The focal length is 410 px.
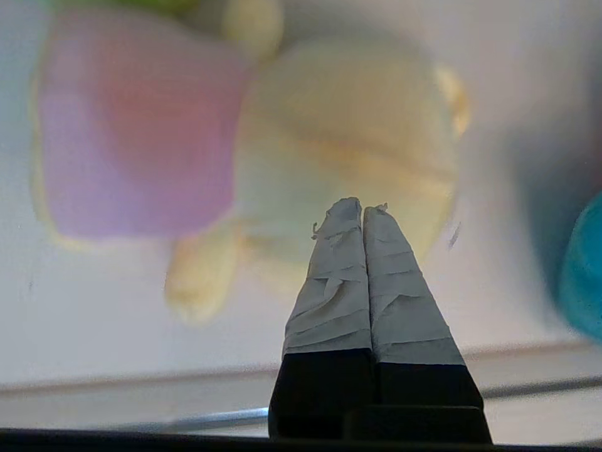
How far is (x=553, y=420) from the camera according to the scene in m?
0.249

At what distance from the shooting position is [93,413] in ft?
0.699

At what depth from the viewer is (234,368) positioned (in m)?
0.225

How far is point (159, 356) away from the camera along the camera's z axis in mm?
220

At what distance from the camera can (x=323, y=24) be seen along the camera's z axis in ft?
0.768

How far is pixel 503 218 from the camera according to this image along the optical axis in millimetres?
251

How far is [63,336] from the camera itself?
21.3 cm

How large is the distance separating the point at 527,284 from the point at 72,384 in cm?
26.8

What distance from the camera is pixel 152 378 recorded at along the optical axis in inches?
8.62

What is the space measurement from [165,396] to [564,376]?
24.4cm

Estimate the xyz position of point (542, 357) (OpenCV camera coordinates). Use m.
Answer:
(0.155, 0.084, 0.253)

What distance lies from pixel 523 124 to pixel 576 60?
0.067m

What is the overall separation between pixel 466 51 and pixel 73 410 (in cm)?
30.2

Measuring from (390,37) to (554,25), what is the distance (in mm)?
123

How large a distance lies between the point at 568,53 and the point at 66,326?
352 millimetres

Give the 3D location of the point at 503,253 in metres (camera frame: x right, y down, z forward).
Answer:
(0.127, 0.017, 0.250)

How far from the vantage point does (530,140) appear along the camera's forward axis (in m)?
0.261

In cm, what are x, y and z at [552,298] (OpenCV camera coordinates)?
(16.5, 4.7, 25.9)
